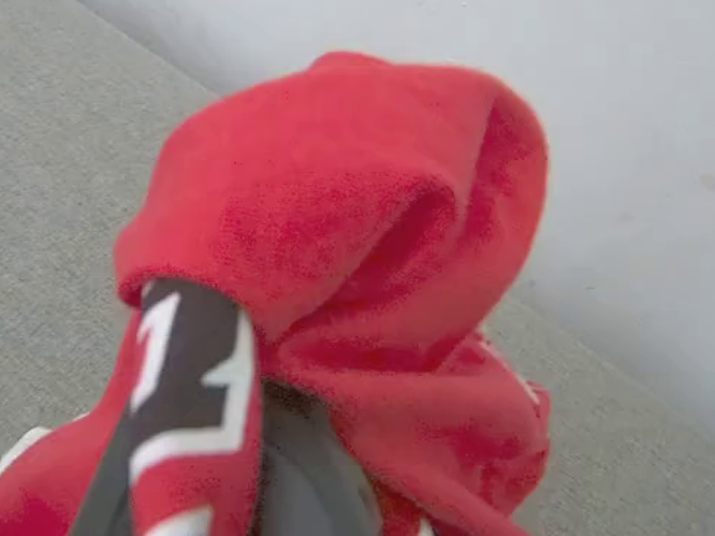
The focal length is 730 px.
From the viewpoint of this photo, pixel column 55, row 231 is 31cm away.
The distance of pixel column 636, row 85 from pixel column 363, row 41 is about 16cm.
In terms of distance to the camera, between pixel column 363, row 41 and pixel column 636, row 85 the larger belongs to pixel column 363, row 41.
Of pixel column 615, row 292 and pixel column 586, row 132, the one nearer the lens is pixel column 586, row 132.
